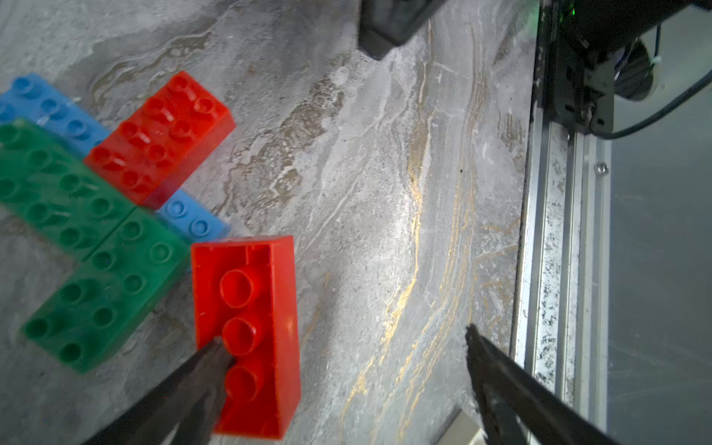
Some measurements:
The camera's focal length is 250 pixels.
To bring the tool in line with the green brick seen at (75, 197), nudge it left.
To bring the tool in line with the blue brick seen at (181, 212), nudge it left.
In the gripper's forward direction, the gap from the tips to the green brick seen at (75, 197) measures 1.6 inches.
The camera sees the blue brick seen at (181, 212) at a depth of 5.4 inches.
